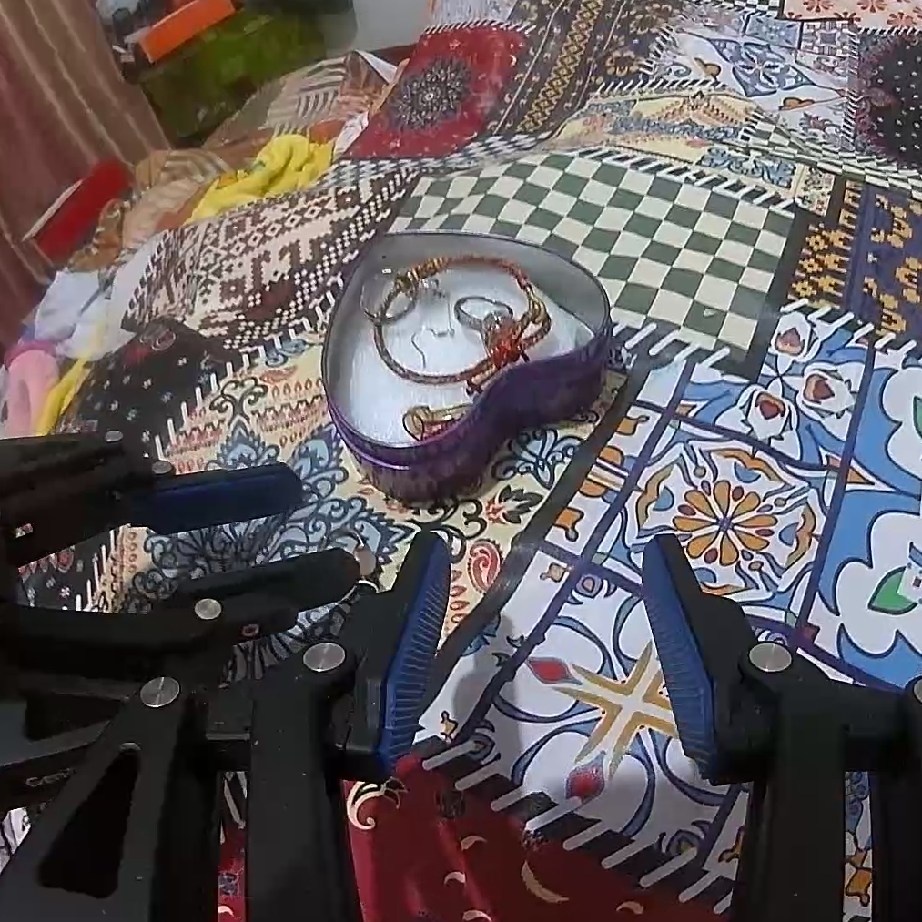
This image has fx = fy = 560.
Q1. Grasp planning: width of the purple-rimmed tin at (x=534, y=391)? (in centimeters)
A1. 9.6cm

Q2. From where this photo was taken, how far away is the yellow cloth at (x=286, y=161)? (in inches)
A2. 23.1in

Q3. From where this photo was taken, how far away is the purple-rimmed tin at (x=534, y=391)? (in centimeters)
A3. 18.4cm

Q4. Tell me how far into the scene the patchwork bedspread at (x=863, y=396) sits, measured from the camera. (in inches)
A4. 7.3in

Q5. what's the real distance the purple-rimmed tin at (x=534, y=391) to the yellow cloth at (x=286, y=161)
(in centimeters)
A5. 58.7cm

